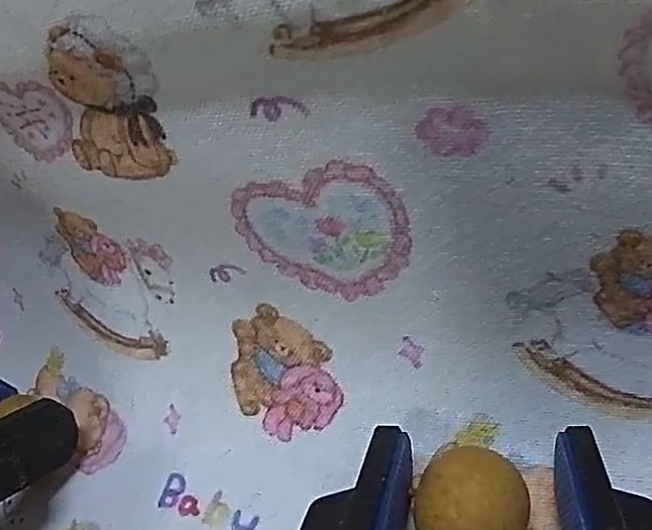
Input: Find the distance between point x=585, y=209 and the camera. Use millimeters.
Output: The depth of point x=585, y=209 is 92 millimeters.
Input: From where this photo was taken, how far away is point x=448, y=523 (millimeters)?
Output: Along the camera's viewing axis, point x=448, y=523 is 106 millimeters out.
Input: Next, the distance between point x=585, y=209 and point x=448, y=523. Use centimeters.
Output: The straight-line distance between point x=585, y=209 and point x=448, y=523 is 6 centimeters.
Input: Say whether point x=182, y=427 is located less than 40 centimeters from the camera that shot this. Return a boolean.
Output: true
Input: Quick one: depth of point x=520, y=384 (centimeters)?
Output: From the viewpoint of this photo, point x=520, y=384 is 12 centimeters away.
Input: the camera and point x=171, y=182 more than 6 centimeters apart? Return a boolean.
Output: true
